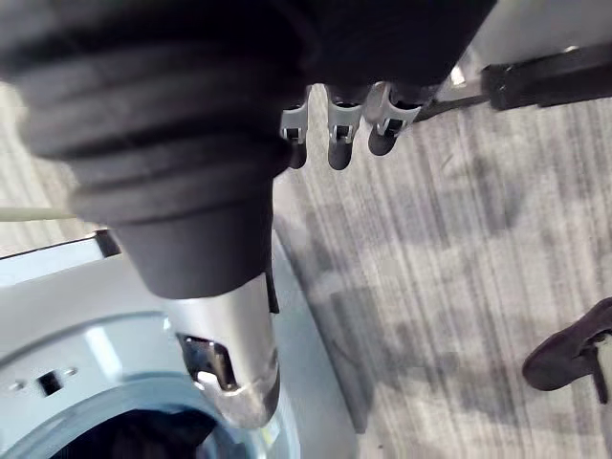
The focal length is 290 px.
Which of these two is further from the camera: the spot at pixel (380, 22), the spot at pixel (122, 443)?

spot at pixel (122, 443)

Which of these two is further from the camera: the spot at pixel (542, 139), the spot at pixel (281, 213)?

spot at pixel (281, 213)

Which of these two is further from the camera: the spot at pixel (448, 71), the spot at pixel (157, 88)?

spot at pixel (448, 71)

What distance is the spot at pixel (79, 381) from the camera at? Give it in m.

0.254

How far apart are the spot at pixel (122, 443) and the spot at pixel (79, 381) in real space, point to point? Give it in m.

0.077

I want to know how far the spot at pixel (542, 139) is from the spot at pixel (380, 22). Give it in m.

0.446

